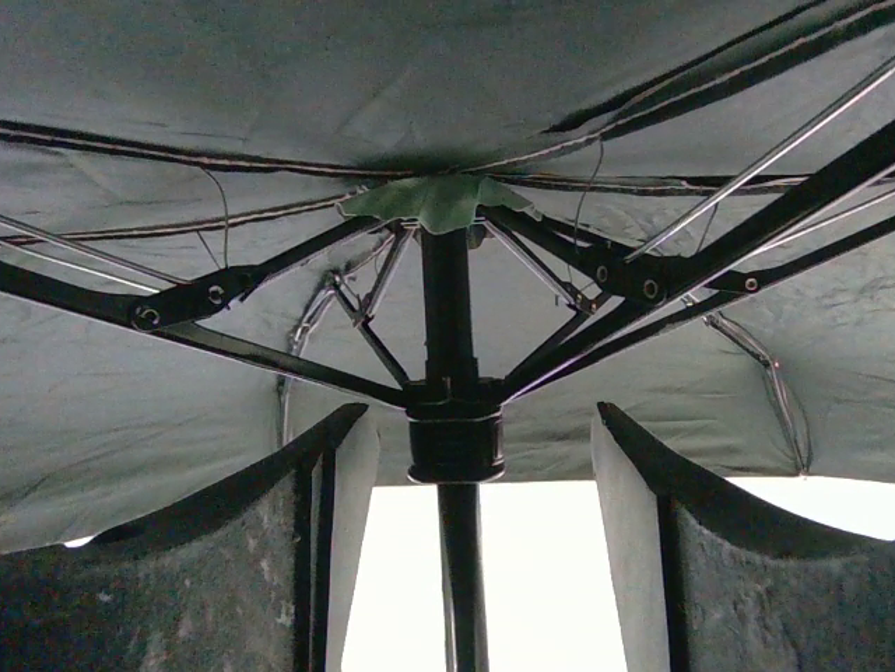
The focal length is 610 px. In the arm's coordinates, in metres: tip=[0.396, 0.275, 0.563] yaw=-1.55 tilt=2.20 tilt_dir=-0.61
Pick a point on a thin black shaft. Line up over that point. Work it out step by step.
Thin black shaft: at (456, 496)
Spot straight below the gripper: (481, 416)
Error right in the picture ≈ -0.017 m
Error up in the picture ≈ -0.002 m
Picture right, in the arm's axes = (cos(yaw), sin(yaw)) = (cos(-1.55), sin(-1.55)) = (0.021, -1.000)
Picture up, in the arm's axes = (-sin(yaw), cos(yaw)) = (1.000, 0.021)
Move = error right × picture right + error up × picture up = -0.017 × (0.021, -1.000) + (-0.002) × (1.000, 0.021) = (-0.002, 0.017) m
New position = tip + move = (0.396, 0.275) + (-0.002, 0.017) = (0.394, 0.292) m
Distance to move = √((-0.002)² + 0.017²) = 0.017 m
Lined up already (within 0.02 m)? 0.017 < 0.02, so yes
